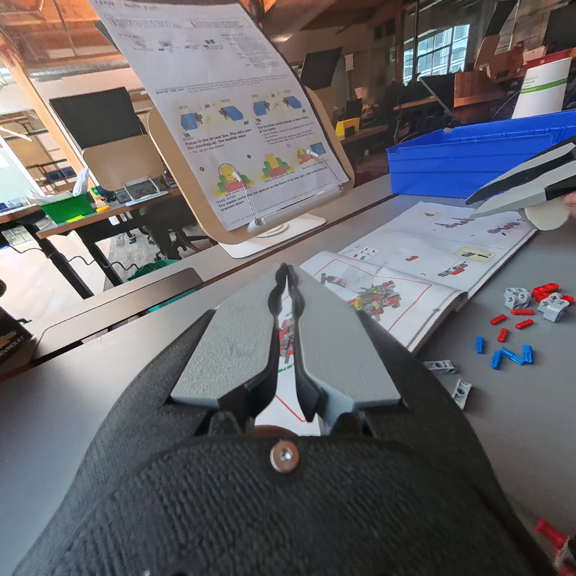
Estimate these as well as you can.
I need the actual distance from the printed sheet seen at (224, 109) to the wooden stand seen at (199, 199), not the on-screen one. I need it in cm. 17.0 centimeters
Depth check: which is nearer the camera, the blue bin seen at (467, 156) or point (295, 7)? the blue bin seen at (467, 156)
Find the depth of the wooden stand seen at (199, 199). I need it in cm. 36.7 centimeters
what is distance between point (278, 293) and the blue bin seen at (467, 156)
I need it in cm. 51.3 centimeters
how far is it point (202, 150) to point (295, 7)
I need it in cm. 695.4 centimeters
